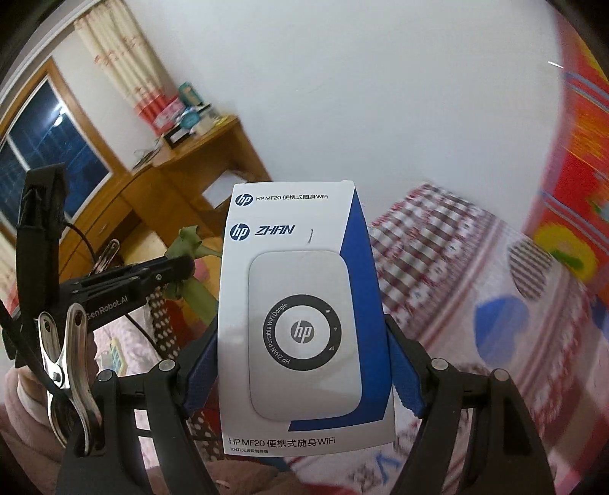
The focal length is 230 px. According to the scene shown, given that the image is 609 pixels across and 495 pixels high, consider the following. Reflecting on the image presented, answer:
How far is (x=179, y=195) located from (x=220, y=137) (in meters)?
0.442

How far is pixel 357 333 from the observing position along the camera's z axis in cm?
9.3

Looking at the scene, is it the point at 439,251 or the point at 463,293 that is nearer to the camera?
the point at 463,293

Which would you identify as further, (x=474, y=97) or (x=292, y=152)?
(x=292, y=152)

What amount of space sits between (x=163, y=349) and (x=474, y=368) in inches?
39.32

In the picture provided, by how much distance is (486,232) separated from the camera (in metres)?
0.233

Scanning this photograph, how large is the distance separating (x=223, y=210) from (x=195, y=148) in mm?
355

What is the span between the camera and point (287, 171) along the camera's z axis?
2.738 feet

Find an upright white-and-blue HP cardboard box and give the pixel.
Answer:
[300, 316]

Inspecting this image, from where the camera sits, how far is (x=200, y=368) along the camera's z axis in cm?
7.3

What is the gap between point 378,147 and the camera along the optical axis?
1.213 ft

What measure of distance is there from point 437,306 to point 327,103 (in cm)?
39.5

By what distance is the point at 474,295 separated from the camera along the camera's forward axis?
20.4cm

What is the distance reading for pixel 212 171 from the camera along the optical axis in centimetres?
125.6

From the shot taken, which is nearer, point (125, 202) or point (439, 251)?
point (439, 251)

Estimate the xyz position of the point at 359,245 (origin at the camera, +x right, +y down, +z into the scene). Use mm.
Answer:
(26, -5, 110)

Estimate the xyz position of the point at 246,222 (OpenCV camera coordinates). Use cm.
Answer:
(-2.9, -1.6, 11.4)

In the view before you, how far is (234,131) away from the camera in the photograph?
86.7 centimetres
